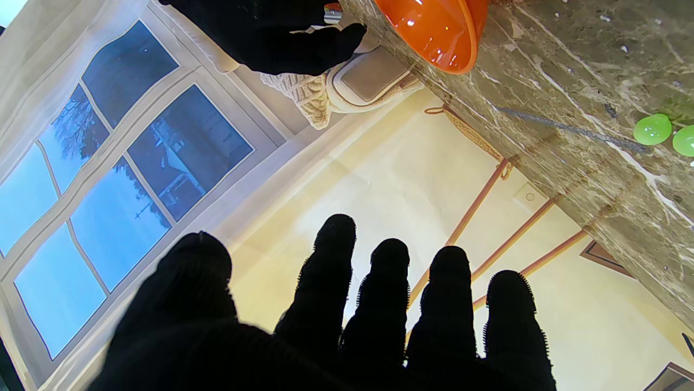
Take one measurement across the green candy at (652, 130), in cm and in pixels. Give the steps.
Physical size: about 1.9 cm
Edges: (648, 117), (657, 143)
Size in pixels = sqrt((657 - 648)^2 + (143 - 117)^2) = 28 px
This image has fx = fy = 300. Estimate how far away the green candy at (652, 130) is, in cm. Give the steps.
Depth = focal length * physical size / size in pixels = 300 * 1.9 / 28 = 20.4 cm
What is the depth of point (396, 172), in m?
0.515
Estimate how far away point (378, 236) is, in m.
0.497
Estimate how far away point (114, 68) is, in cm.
67.1
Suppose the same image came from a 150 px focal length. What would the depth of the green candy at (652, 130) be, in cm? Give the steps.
Depth = focal length * physical size / size in pixels = 150 * 1.9 / 28 = 10.2 cm
